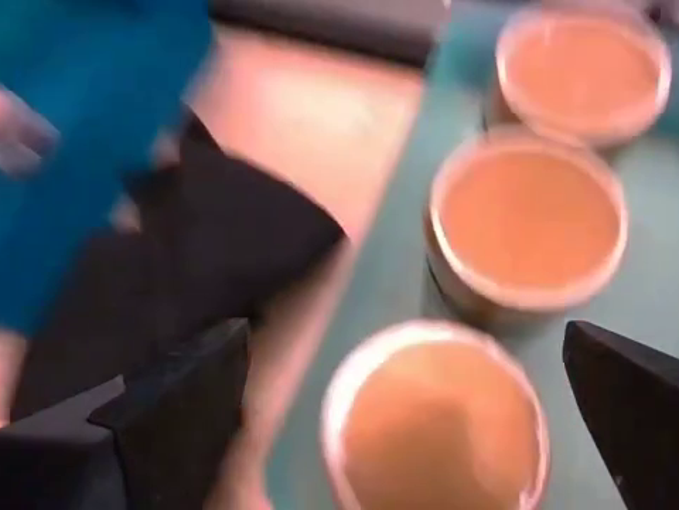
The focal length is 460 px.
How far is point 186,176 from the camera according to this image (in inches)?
8.69

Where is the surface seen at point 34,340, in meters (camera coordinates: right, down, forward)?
(-0.141, 0.040, 0.217)

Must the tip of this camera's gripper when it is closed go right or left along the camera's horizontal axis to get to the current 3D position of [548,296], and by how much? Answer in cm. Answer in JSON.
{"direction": "right", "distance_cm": 4.1}

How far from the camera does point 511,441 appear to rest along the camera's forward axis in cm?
11.0

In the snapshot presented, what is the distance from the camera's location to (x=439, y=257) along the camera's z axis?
0.451ft

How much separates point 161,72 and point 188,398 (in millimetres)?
260

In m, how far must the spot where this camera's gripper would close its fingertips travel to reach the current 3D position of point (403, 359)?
0.013

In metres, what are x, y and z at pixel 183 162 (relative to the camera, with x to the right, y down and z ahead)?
(-0.075, -0.045, 0.225)

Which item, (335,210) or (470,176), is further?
(335,210)

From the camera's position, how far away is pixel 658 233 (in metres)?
0.236

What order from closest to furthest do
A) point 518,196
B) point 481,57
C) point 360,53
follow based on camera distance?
point 518,196
point 481,57
point 360,53

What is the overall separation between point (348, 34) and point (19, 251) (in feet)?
0.757

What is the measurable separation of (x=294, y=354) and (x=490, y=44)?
18.6 centimetres

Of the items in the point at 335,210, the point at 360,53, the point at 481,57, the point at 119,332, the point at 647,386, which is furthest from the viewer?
the point at 360,53

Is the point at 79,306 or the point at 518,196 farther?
the point at 79,306

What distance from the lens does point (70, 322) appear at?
214 mm

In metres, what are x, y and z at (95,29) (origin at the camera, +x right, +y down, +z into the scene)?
(-0.185, -0.171, 0.353)

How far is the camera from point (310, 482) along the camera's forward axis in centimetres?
20.3

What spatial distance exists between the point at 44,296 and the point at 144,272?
8.5 centimetres

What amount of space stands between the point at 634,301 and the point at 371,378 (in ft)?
0.577

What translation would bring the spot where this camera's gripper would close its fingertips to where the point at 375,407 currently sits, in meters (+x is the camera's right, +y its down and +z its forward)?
(-0.007, 0.019, 0.007)

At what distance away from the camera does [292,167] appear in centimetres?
28.4

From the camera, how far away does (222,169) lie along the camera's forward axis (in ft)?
0.750

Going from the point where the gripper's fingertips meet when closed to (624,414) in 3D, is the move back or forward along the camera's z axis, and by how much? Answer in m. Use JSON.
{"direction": "back", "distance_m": 0.028}

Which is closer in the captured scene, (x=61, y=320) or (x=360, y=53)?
(x=61, y=320)

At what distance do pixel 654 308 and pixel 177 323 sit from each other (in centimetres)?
22.5

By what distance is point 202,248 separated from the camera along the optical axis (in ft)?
0.667
